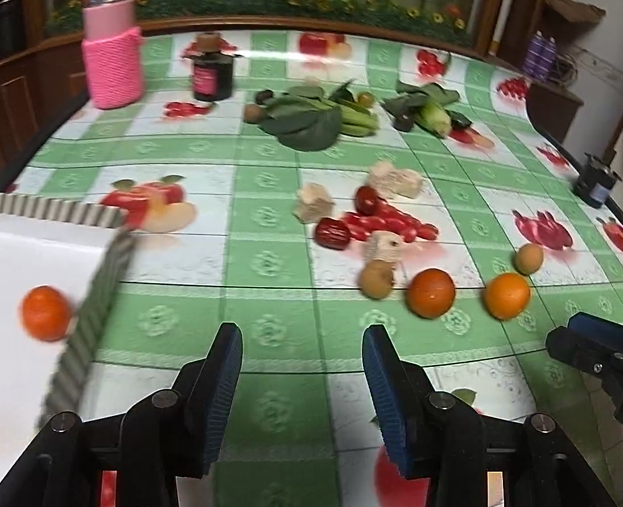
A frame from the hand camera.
excess range of the surface at (34, 62) relative to the surface at (21, 278) (millimetres)	679
the surface at (53, 157) depth value (millimetres)	296
farther one between the surface at (198, 71) and the surface at (346, 187)	surface at (198, 71)
further back: the surface at (94, 178) or the surface at (448, 120)	surface at (448, 120)
